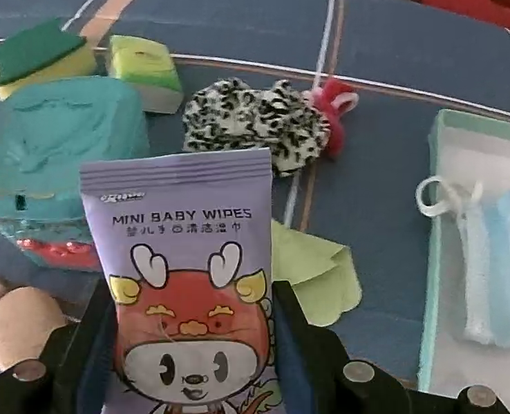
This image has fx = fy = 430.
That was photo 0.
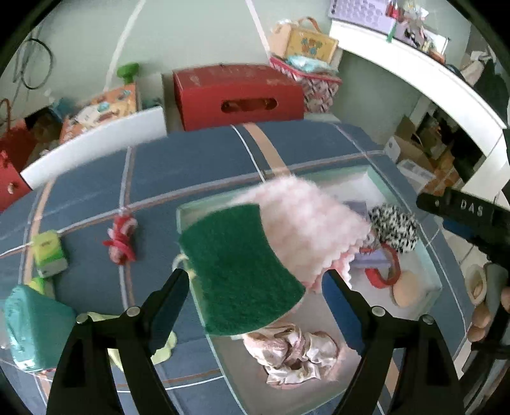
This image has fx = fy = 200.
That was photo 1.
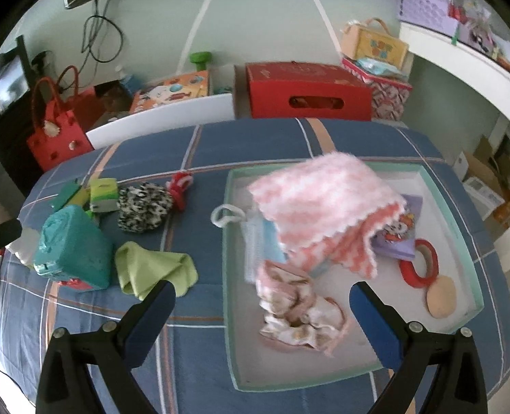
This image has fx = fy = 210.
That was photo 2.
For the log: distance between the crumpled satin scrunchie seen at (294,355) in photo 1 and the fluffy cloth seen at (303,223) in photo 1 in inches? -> Approximately 4.6 inches.
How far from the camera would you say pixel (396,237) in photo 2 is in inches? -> Pixel (396,237) in photo 2 sits about 7.0 inches away.
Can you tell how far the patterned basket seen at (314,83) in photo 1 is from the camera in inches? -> I'd estimate 19.0 inches.
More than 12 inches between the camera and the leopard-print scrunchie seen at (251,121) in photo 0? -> nope
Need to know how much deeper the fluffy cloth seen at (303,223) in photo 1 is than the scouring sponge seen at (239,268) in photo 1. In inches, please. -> By about 1.5 inches.
